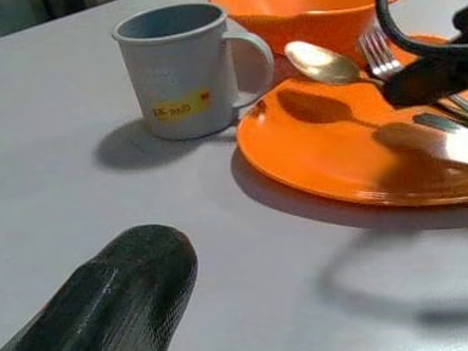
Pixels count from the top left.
**Question:** Could you tell me the width of the mug @ column 190, row 103?
**Answer:** That'd be about 9.6 cm.

**Question:** how far away is the mug @ column 190, row 103 from the camera in this shot
**Answer:** Close to 34.6 cm.

